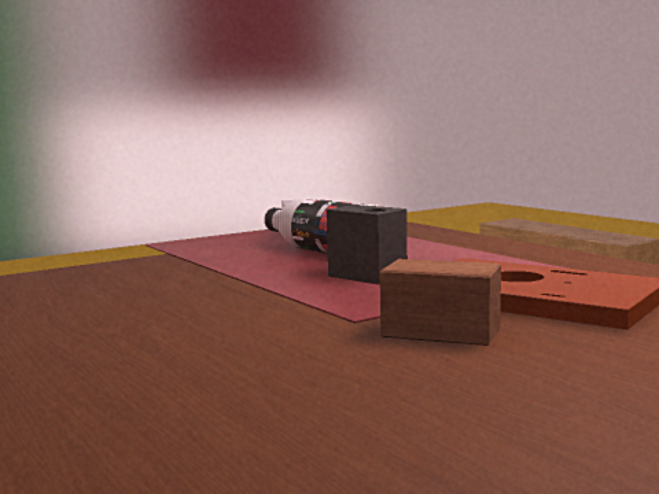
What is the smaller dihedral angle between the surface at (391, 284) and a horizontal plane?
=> ~90°.
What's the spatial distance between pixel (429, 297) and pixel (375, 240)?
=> ~185 mm.
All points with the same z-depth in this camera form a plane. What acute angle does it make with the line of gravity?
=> ~10°.
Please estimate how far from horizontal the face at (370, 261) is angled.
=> ~90°.
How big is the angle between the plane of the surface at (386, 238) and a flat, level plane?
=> ~90°.
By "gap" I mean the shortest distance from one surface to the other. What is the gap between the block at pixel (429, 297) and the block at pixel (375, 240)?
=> ~124 mm.
